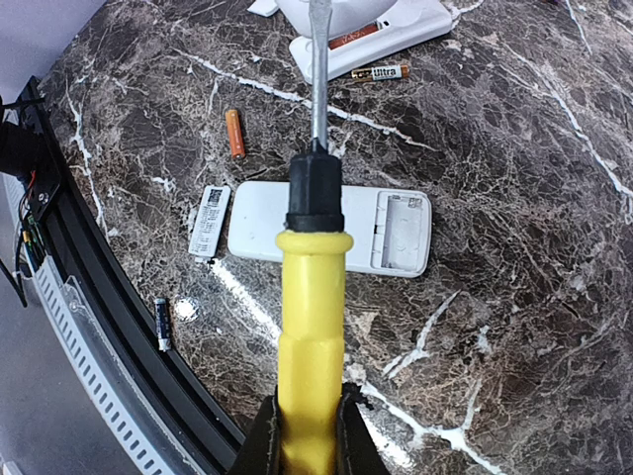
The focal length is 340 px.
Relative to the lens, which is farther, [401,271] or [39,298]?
[39,298]

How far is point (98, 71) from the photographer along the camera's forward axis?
33.9 cm

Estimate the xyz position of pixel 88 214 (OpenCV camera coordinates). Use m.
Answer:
(-0.224, -0.024, 0.297)

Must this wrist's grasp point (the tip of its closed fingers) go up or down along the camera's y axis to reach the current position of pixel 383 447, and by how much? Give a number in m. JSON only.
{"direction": "down", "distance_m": 0.090}

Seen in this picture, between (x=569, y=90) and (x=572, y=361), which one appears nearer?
(x=572, y=361)

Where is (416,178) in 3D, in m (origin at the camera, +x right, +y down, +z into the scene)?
(0.074, -0.040, 0.218)

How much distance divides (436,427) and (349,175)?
183mm

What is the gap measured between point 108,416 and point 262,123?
0.303 meters

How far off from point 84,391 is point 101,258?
0.138 metres

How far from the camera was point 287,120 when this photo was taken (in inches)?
9.88

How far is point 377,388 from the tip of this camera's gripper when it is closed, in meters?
0.128

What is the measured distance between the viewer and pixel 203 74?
0.929 ft

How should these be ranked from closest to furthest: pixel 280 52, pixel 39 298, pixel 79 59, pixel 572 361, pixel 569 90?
pixel 572 361 < pixel 569 90 < pixel 280 52 < pixel 39 298 < pixel 79 59

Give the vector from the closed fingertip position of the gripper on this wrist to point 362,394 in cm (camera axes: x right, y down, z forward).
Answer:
(3.6, 5.0, 11.0)

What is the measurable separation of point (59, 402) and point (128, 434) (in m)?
0.112

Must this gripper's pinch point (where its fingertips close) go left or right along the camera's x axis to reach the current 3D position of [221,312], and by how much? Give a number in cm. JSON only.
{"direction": "left", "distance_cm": 6.4}

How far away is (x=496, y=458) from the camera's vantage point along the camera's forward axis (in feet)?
0.567

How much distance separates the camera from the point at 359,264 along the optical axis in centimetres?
20.3

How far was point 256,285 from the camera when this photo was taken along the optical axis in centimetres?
23.7

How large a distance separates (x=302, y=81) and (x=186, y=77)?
122mm

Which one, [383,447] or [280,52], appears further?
[280,52]

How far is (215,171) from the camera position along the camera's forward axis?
0.856 feet

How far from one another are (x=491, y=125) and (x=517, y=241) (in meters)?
0.085

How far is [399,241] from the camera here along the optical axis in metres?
0.204

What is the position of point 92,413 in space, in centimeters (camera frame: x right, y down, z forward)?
(-21.4, 17.4, 26.0)

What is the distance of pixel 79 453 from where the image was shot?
25.9cm

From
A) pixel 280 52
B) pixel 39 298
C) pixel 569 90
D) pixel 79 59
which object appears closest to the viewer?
pixel 569 90
